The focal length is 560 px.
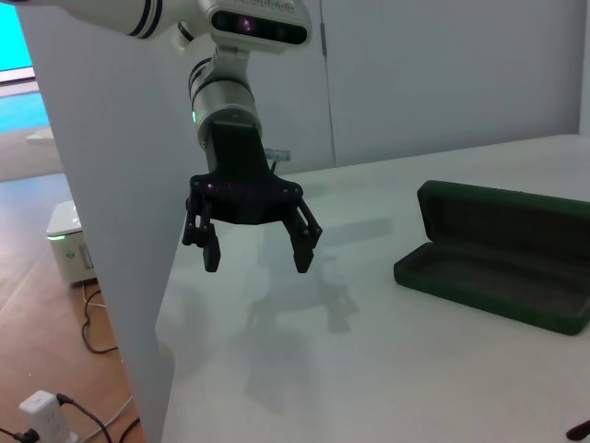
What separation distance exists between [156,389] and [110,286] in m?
0.195

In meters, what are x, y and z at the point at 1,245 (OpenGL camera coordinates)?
(-1.283, -0.094, -2.413)

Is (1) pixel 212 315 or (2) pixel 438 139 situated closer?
(1) pixel 212 315

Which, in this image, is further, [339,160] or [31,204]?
[31,204]

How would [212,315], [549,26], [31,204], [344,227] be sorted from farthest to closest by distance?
[31,204]
[549,26]
[344,227]
[212,315]

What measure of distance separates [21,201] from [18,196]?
0.114 metres

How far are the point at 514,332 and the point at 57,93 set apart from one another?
0.585 m

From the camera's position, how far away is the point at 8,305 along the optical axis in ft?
6.378

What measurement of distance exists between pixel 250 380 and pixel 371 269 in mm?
171

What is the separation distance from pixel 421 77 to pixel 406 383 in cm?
50.4

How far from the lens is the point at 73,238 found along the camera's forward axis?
6.589ft

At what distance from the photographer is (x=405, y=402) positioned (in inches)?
13.91

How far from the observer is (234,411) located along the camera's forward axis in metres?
0.359

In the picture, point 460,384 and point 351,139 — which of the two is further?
point 351,139

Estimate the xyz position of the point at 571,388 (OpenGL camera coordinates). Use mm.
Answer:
(170, -104, -355)

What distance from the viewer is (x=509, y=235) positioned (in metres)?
0.467

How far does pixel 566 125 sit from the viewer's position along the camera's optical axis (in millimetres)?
836

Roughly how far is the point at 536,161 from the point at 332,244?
0.336 meters

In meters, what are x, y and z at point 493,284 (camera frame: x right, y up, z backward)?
(0.154, -0.050, -0.451)

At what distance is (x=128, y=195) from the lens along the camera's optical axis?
2.503 feet

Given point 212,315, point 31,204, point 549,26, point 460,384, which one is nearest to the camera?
point 460,384

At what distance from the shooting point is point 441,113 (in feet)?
2.591

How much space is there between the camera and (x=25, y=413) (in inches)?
49.39
